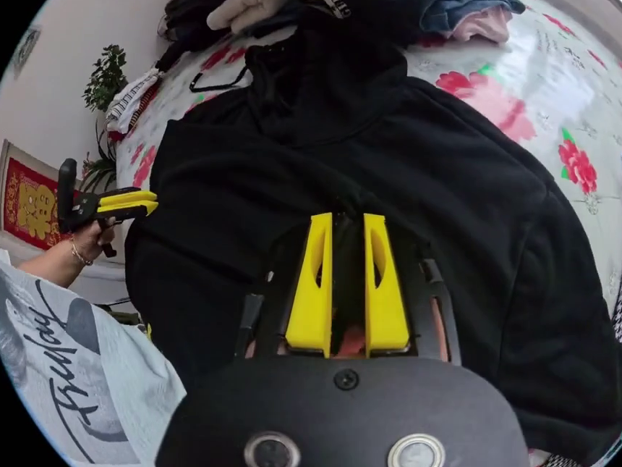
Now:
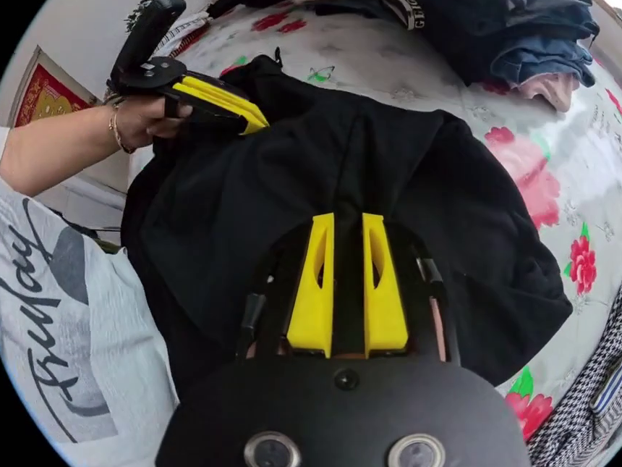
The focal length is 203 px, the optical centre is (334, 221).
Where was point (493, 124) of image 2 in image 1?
[441, 72]
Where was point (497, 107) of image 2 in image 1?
[440, 57]
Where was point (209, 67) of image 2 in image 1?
[171, 114]
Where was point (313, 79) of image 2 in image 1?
hidden
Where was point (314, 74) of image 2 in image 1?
hidden
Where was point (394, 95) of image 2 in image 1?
hidden
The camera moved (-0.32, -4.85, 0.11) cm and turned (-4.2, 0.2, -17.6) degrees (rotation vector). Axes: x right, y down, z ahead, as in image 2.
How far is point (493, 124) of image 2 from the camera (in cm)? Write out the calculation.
Same point in image 1: (441, 72)
Lens distortion: too large to triangulate
Estimated depth ≈ 23.8 cm
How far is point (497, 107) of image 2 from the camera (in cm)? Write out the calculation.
Same point in image 1: (440, 57)
Lens distortion: too large to triangulate
Estimated depth ≈ 24.4 cm
